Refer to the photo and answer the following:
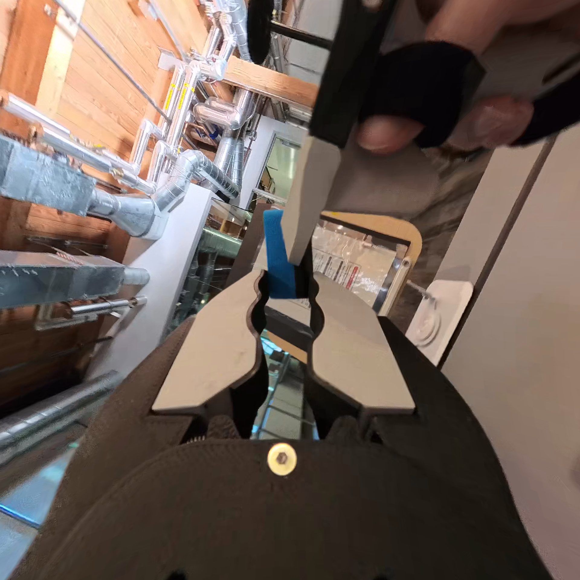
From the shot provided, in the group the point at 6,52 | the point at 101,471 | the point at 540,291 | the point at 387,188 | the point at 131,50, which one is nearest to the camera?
the point at 101,471

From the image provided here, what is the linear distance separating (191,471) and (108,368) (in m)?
3.893

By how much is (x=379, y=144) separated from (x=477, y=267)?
1.644 feet

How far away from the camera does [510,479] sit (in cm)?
27.1

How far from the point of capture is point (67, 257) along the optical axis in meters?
2.002

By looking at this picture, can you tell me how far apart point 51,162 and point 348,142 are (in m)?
2.284

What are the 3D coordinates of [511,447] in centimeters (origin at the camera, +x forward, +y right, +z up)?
(28.3, 25.7, -18.3)

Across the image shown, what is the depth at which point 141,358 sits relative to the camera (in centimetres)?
301.5

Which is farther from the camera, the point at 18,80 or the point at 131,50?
the point at 131,50

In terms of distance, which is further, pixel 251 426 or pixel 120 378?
pixel 120 378

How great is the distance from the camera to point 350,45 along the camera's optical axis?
75 mm

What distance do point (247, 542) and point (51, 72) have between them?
2.763m

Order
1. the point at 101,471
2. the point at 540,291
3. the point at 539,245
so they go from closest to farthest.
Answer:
the point at 101,471 < the point at 540,291 < the point at 539,245

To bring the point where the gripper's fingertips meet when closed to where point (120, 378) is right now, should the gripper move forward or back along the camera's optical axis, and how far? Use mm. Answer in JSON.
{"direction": "forward", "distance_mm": 2853}

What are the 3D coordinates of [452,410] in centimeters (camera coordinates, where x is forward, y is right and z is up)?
(6.3, 4.2, -3.1)

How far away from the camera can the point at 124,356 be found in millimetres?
3034

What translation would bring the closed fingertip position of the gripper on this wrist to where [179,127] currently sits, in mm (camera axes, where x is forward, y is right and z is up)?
(2412, -1162, 1697)

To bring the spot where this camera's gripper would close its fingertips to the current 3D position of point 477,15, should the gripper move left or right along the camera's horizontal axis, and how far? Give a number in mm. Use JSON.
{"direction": "right", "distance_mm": 56}

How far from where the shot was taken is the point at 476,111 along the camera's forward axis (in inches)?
3.98

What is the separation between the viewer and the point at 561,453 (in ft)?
0.781

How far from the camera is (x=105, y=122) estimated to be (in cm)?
243.3

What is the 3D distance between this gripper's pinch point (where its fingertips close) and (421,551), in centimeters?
11.8

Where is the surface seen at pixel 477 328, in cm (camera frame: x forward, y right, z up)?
(40.7, 31.3, -6.4)

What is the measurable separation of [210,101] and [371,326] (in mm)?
3977

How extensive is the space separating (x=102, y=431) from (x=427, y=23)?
15.5 cm

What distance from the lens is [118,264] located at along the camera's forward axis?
2.409 m

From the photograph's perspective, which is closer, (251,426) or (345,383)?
(345,383)
